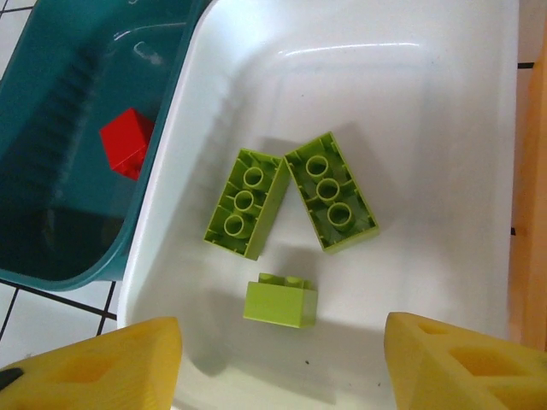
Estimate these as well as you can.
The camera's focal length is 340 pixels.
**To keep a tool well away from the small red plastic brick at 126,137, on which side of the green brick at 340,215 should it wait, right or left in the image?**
Right

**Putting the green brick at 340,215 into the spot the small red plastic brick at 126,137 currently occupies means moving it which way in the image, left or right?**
Left

